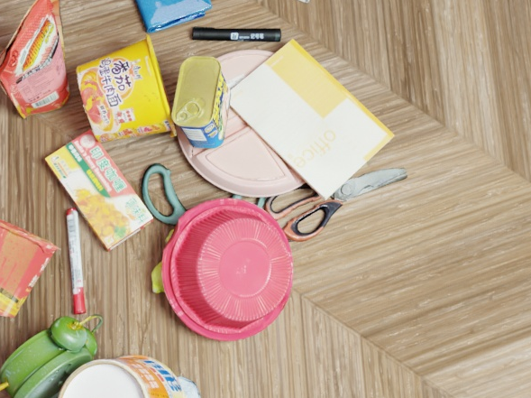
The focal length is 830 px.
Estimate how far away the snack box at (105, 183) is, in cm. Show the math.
Opposite edges: (67, 143), (132, 236)
Physical span ≈ 15.7 cm
Apparent span = sqrt((132 - 67)^2 + (236 - 143)^2) = 113 px
Distance from the camera = focal length * physical span / apparent span = 830 * 15.7 / 113 = 115.3 cm
